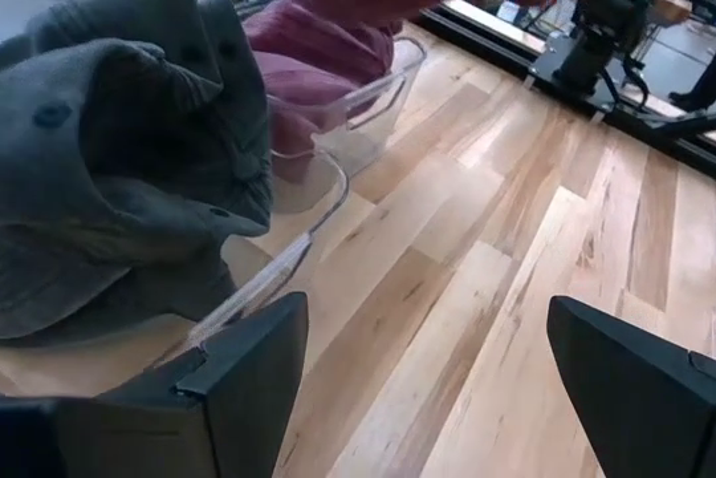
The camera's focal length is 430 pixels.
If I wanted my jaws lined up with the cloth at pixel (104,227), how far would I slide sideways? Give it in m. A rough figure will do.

0.10 metres to the left

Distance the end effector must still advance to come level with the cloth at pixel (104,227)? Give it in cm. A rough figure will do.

3 centimetres

